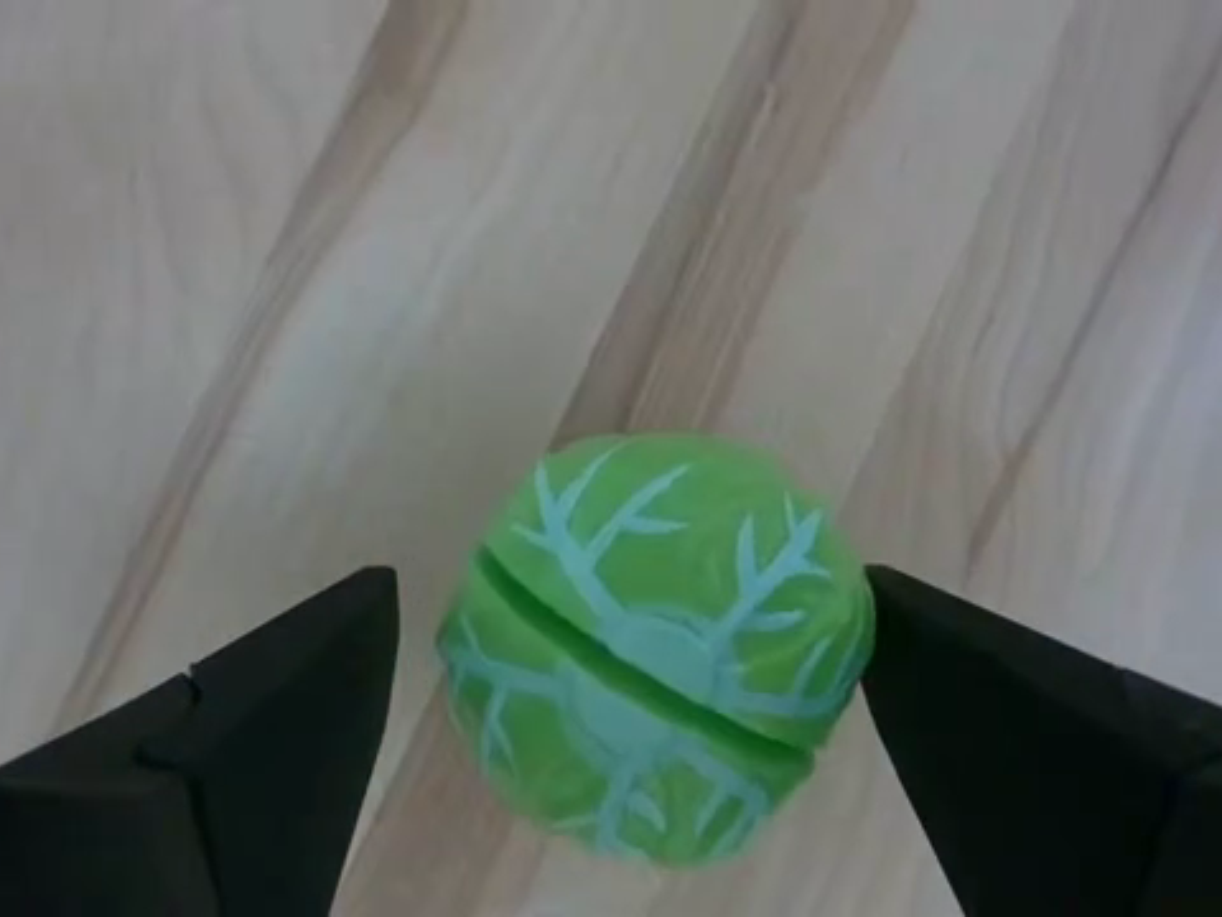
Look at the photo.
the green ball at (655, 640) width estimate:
45 mm
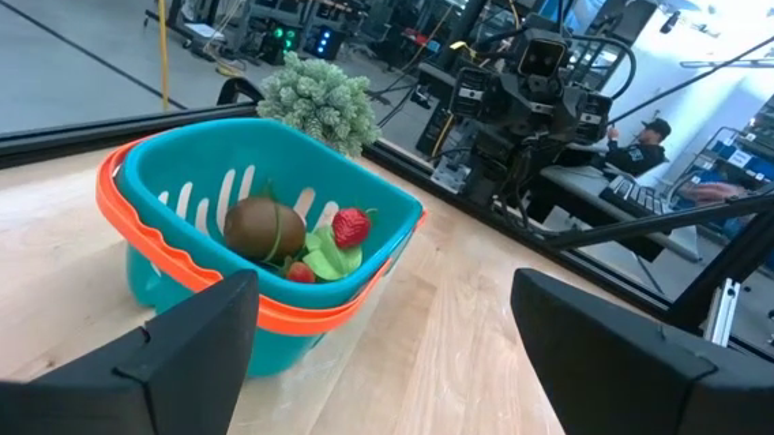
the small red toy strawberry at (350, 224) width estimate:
30 mm
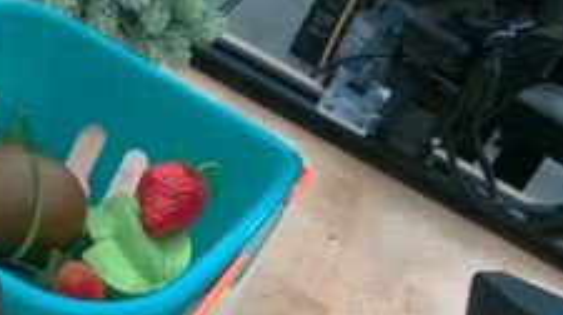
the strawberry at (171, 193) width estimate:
31 mm
